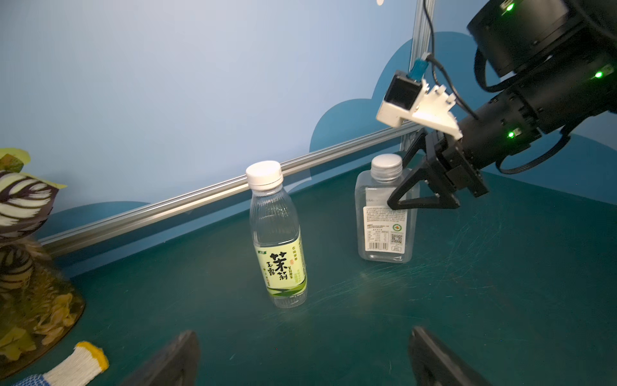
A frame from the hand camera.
How long is the bottle located at x=275, y=225 please, in centimetres? A rough figure will do.
It's about 19 cm long.
Let's figure out how wide the bottle located at x=275, y=225 is. [centimetres] A rough figure will do.
Probably around 5 cm.
What's the depth of the bottle located at x=275, y=225 in this frame, in centimetres? A rough figure will do.
23 cm or so.
